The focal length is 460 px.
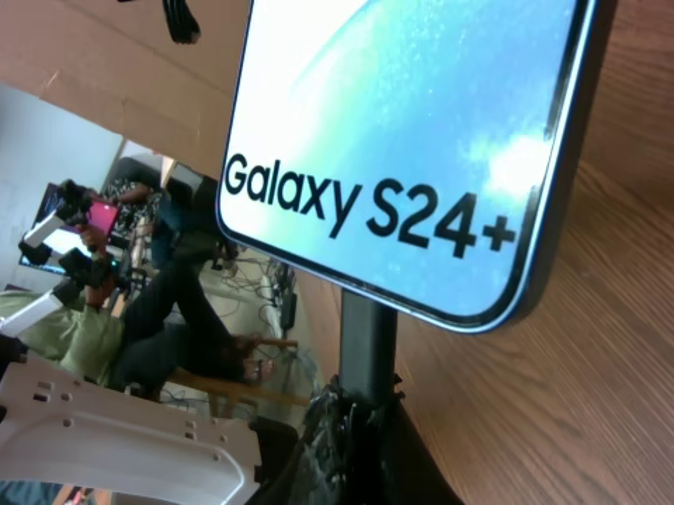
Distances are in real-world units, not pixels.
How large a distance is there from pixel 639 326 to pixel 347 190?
33.2 centimetres

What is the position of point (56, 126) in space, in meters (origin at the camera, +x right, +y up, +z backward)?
(-1.832, 0.828, -3.130)

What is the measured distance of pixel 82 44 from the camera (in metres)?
0.670

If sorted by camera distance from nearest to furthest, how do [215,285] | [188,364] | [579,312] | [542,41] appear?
[542,41]
[579,312]
[188,364]
[215,285]

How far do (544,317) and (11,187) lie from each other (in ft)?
11.923

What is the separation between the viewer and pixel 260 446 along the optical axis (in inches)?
15.45

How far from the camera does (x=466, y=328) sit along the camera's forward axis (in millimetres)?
62

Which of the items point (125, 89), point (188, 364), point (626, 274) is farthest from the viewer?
point (188, 364)

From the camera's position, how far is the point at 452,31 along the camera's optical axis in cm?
6.7

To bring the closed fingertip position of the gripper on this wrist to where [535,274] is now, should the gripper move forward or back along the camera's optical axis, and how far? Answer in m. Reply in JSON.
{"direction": "back", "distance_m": 0.037}

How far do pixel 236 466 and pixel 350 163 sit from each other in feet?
1.148

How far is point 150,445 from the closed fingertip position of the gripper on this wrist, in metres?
0.294

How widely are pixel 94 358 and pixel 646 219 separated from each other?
5.539ft

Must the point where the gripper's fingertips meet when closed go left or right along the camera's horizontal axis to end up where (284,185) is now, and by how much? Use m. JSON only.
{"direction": "left", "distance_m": 0.017}

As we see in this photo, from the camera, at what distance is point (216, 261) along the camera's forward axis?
10.765 feet

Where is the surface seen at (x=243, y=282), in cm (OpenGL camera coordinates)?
(-56.1, -18.4, -284.3)

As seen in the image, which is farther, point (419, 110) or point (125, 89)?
point (125, 89)

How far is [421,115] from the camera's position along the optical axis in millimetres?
69

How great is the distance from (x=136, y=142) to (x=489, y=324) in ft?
2.591

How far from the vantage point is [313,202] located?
83 mm

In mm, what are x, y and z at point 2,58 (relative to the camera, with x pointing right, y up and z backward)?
(-450, 263, -648)

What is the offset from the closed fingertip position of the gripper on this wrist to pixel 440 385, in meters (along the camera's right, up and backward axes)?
(0.099, -0.102, -0.366)

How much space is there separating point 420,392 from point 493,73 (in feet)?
1.499

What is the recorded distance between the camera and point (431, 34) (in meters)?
0.069

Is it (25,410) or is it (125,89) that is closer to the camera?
(25,410)

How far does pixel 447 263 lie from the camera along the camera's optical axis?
0.064m

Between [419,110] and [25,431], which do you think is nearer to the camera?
[419,110]
